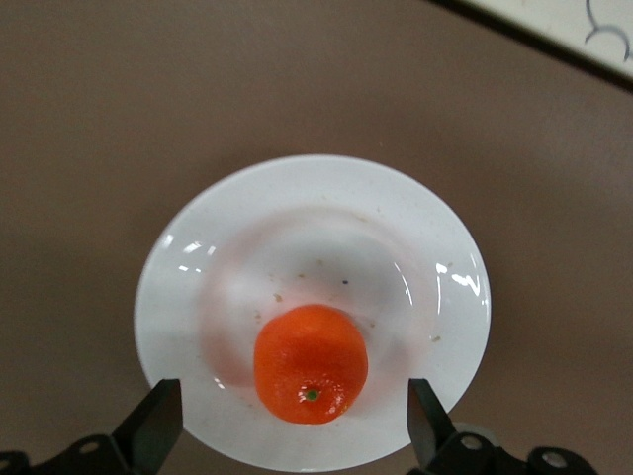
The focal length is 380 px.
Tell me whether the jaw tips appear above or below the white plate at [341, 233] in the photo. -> below
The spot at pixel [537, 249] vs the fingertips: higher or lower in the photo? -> higher
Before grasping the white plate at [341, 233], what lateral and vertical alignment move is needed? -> 0.024 m to the right; 0.060 m up
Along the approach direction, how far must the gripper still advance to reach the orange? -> 0.055 m
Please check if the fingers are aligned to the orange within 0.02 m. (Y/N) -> Y
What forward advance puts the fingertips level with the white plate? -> 0.093 m
